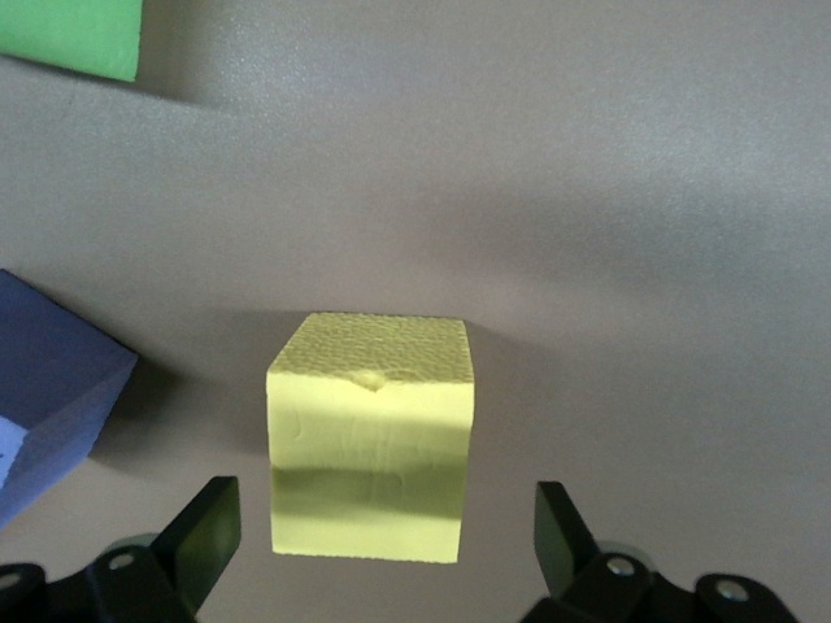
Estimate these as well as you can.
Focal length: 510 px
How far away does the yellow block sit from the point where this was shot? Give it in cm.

14.4

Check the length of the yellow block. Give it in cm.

8.2

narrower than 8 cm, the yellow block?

yes

